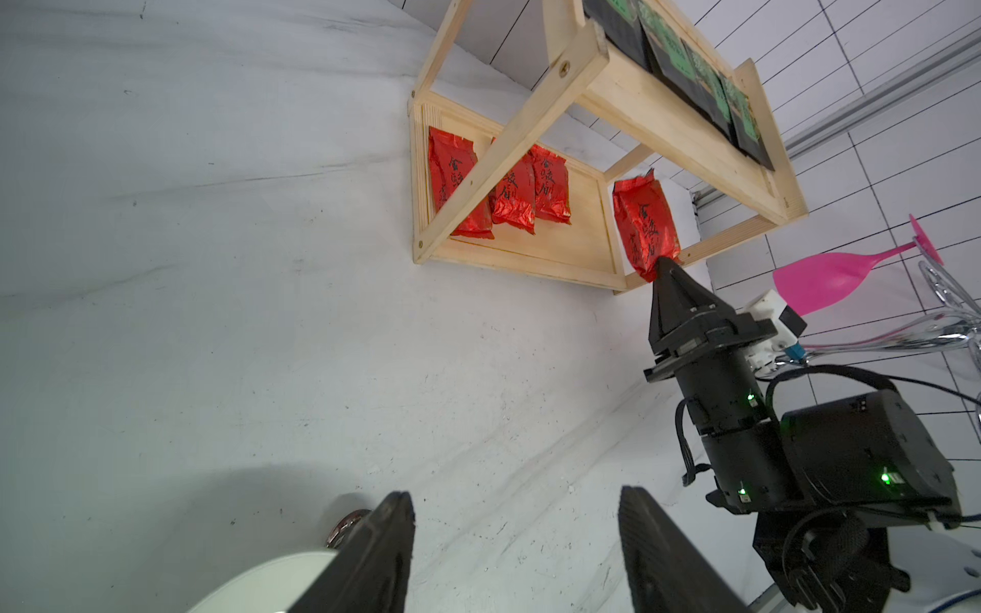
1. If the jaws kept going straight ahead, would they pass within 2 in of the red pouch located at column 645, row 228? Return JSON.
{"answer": false}
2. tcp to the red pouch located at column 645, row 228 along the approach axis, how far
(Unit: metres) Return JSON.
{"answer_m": 0.248}
